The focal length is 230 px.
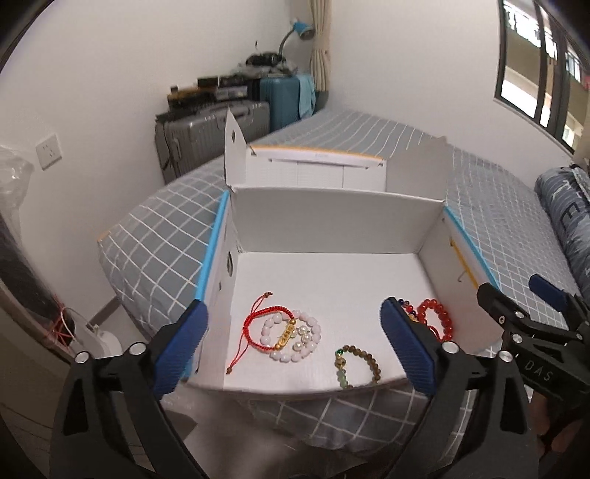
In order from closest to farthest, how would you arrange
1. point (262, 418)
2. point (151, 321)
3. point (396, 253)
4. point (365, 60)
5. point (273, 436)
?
1. point (262, 418)
2. point (151, 321)
3. point (396, 253)
4. point (273, 436)
5. point (365, 60)

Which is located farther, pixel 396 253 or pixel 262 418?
pixel 396 253

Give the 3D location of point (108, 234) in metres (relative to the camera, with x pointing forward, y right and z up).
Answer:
(0.400, -0.435, 0.018)

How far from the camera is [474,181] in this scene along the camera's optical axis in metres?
0.754

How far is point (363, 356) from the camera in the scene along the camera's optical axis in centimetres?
24.6

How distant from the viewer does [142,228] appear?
1.246ft

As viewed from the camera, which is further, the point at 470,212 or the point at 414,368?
the point at 470,212

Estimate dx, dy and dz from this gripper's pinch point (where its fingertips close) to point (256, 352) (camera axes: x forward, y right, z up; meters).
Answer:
(0.117, -0.044, -0.097)

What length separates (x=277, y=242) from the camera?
347 millimetres

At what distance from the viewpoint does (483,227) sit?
0.509 metres

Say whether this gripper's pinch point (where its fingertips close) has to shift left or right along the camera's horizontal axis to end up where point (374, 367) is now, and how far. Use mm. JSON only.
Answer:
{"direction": "right", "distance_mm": 99}

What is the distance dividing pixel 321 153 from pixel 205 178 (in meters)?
0.292

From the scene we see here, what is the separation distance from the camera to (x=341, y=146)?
81.9 centimetres

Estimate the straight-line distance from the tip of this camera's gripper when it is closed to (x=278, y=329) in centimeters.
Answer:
16.0

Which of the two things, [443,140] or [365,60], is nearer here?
[443,140]

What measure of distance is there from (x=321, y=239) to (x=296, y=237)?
40mm

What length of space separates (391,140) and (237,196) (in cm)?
92.4

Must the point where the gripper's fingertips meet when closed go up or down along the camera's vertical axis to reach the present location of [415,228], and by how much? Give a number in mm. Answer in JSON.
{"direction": "up", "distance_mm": 58}

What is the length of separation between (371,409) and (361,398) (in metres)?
0.020

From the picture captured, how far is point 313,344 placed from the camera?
10.06 inches

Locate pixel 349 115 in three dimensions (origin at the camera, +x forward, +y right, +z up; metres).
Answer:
(1.091, 0.307, 0.706)

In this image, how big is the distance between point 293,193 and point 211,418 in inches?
31.65

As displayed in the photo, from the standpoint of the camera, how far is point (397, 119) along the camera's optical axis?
105.4 cm

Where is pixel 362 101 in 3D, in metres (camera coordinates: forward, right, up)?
(1.094, 0.400, 0.824)

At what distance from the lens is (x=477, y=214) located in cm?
55.7

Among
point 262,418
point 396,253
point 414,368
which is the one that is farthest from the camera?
point 396,253

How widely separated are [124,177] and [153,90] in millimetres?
353
